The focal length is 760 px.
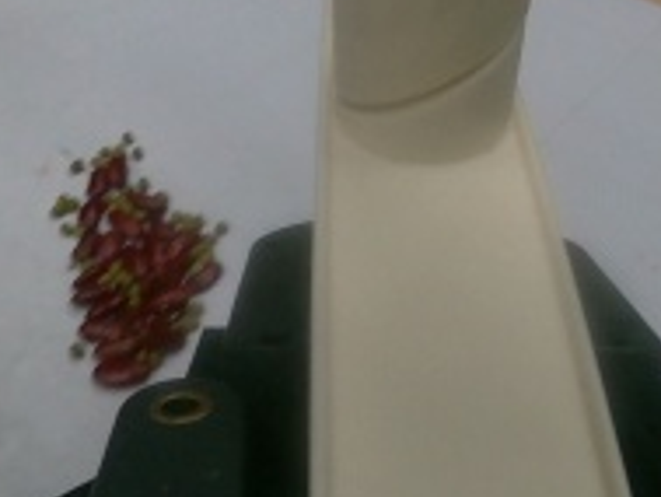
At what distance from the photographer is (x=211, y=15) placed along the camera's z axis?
37.4 centimetres

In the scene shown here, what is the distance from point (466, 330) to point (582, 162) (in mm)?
253

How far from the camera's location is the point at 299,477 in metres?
0.076

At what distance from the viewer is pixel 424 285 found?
85 millimetres

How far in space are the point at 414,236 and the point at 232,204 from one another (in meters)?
0.203

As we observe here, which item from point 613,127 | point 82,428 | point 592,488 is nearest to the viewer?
point 592,488

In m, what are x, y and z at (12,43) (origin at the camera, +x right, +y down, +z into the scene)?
(-0.144, -0.093, 0.350)

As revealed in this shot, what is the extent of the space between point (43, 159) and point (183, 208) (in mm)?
62

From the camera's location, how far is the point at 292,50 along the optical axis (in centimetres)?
35.8

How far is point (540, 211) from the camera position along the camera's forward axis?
0.091 metres

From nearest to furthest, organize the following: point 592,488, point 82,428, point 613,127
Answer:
point 592,488 → point 82,428 → point 613,127

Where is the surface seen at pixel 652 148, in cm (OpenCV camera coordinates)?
(13.8, -4.3, 32.2)

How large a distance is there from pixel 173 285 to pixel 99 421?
0.053 m

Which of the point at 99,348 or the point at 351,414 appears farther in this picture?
the point at 99,348

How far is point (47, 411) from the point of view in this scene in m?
0.224

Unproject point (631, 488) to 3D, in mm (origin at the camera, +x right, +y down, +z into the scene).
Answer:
(29, 23, 72)

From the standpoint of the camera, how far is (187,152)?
305 mm

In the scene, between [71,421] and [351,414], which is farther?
[71,421]

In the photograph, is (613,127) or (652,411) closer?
(652,411)

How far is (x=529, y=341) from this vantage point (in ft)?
0.261

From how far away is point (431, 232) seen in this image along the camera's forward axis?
9.0 cm

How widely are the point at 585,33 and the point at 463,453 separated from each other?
35.5cm

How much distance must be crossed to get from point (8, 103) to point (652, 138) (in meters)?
0.274
